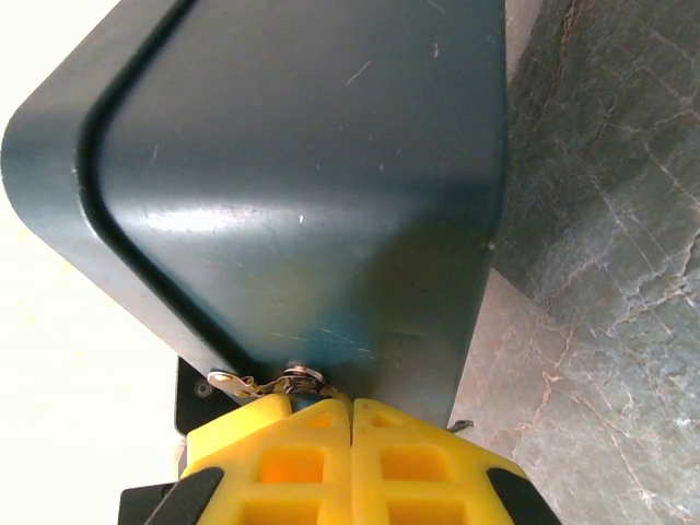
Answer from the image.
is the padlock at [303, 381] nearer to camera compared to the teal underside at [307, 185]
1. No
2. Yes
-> 1
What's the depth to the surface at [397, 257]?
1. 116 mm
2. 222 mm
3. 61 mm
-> 3
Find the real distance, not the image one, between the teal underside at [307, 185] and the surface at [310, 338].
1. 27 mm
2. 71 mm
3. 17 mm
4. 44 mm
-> 4
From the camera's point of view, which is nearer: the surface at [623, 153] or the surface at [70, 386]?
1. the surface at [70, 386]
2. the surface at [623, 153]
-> 2
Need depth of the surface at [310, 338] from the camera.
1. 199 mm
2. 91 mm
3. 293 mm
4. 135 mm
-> 2
